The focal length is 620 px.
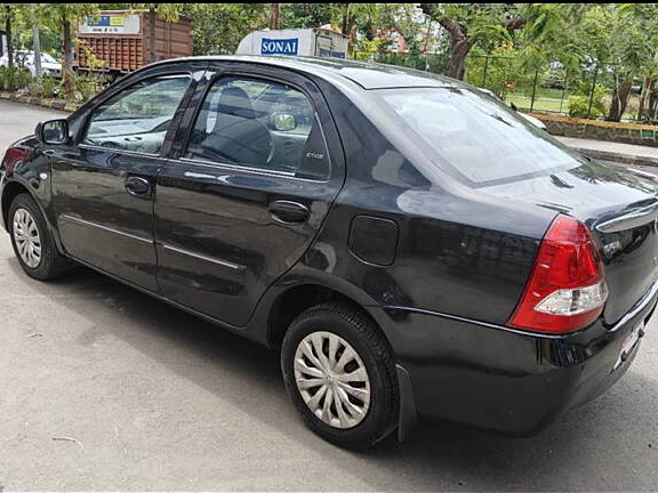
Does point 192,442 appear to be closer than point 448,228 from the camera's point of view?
No

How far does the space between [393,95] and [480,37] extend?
1436 cm

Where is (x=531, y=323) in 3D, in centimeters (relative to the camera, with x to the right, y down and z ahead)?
(71, 27, 215)

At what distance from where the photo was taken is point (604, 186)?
2646mm

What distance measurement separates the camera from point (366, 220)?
8.14 ft

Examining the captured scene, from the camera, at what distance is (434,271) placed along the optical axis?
231cm

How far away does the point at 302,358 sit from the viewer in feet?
9.25

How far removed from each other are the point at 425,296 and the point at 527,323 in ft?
1.26

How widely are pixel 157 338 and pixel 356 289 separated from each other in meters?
1.73

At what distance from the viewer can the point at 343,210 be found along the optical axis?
255cm

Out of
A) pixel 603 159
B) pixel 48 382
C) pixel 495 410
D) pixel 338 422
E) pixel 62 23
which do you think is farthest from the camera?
pixel 62 23

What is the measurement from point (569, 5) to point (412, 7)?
20.9ft

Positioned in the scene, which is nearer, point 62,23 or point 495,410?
point 495,410

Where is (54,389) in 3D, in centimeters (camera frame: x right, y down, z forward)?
(-138, 72, 314)

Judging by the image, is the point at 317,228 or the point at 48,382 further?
the point at 48,382

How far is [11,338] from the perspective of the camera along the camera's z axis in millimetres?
3662

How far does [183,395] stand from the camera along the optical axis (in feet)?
10.3

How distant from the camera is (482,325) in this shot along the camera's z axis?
2.23 meters

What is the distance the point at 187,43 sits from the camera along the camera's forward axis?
82.6 feet

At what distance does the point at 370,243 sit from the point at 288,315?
0.72 metres

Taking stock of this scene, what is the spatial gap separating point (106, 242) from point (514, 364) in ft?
8.45

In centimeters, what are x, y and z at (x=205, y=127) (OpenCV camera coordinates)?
(-65, -63, 328)

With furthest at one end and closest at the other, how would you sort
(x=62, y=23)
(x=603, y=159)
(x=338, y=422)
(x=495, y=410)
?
1. (x=62, y=23)
2. (x=603, y=159)
3. (x=338, y=422)
4. (x=495, y=410)
